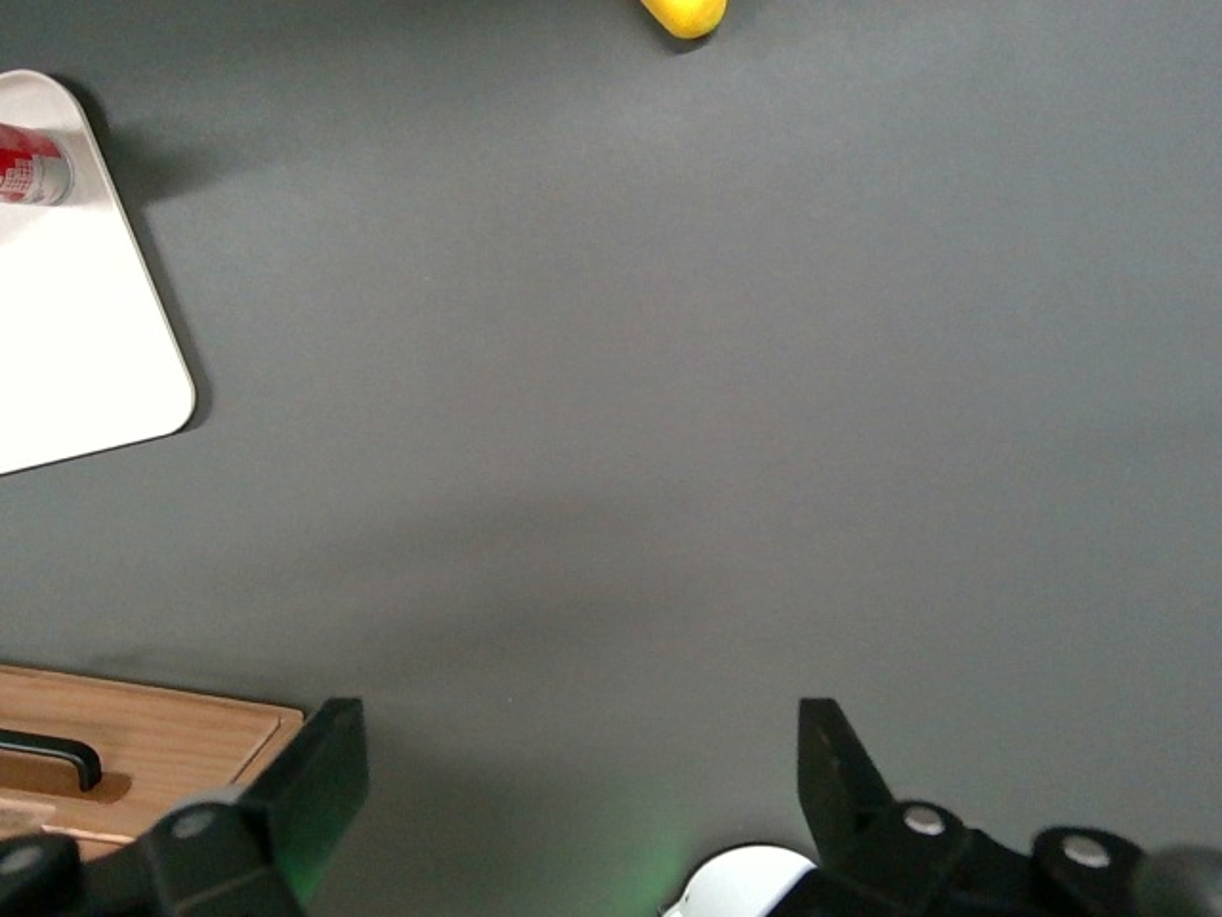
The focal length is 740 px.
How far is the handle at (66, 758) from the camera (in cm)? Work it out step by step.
True size ≈ 7.2 cm
Opposite edges: (11, 730), (102, 777)
Size in pixels = sqrt((102 - 11)^2 + (777 - 730)^2) = 102 px
Depth = focal length * true size / size in pixels = 740 * 7.2 / 102 = 52.2 cm
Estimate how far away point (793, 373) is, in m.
0.577
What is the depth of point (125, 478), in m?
0.604
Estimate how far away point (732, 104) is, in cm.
52.3
